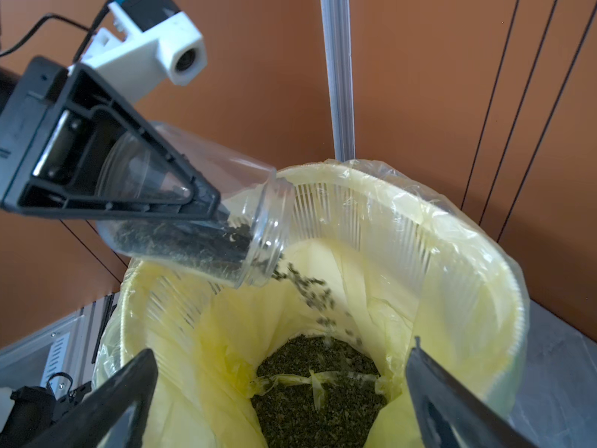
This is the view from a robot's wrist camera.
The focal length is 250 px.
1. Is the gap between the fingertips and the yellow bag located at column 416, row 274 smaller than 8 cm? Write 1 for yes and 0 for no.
0
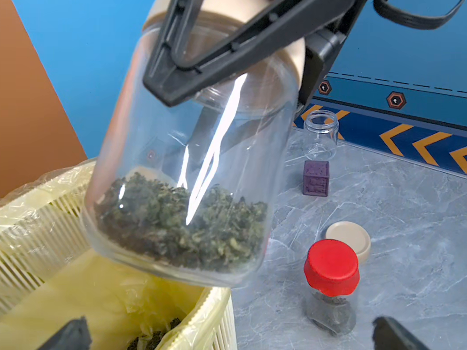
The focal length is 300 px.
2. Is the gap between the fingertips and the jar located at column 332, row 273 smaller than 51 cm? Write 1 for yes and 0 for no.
1
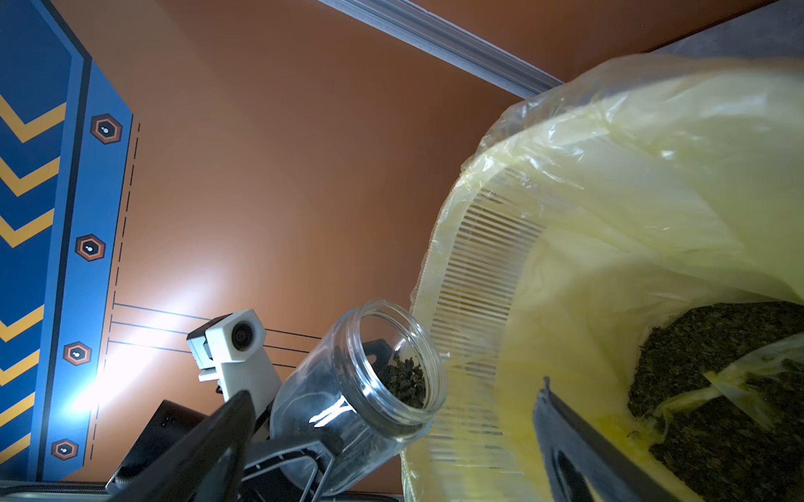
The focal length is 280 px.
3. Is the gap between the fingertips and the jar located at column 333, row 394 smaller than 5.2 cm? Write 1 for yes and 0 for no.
0
